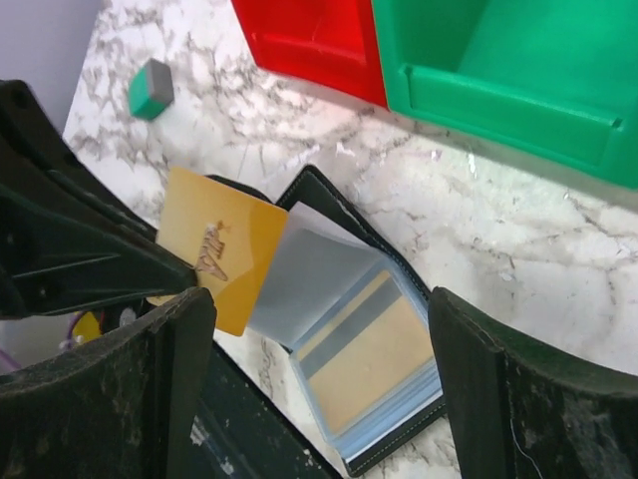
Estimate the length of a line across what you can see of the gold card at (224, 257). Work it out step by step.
Real size: about 5.3 cm
Edge pixels: (159, 232), (265, 274)
Size in pixels = sqrt((265 - 159)^2 + (274 - 232)^2) = 114 px
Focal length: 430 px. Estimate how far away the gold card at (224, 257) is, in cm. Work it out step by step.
Depth = focal length * real size / size in pixels = 430 * 5.3 / 114 = 20.0 cm
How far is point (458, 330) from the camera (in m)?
0.108
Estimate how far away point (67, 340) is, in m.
0.500
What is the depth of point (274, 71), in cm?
28.7
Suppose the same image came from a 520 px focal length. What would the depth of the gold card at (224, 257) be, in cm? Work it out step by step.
Depth = focal length * real size / size in pixels = 520 * 5.3 / 114 = 24.2 cm
